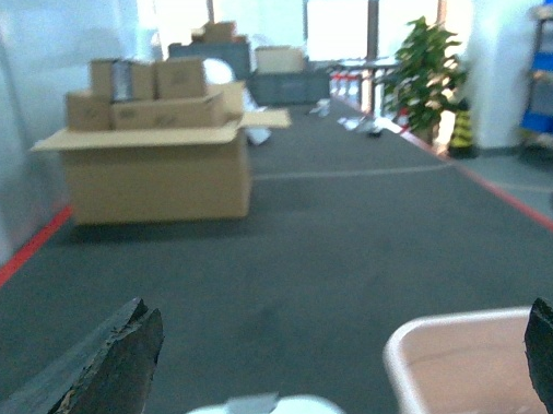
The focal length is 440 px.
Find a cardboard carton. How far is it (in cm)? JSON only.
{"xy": [87, 109], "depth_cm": 112.1}
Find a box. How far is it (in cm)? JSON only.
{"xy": [179, 75], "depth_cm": 108.6}
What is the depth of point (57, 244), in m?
1.079
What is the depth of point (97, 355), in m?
0.076
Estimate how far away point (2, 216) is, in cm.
103.8
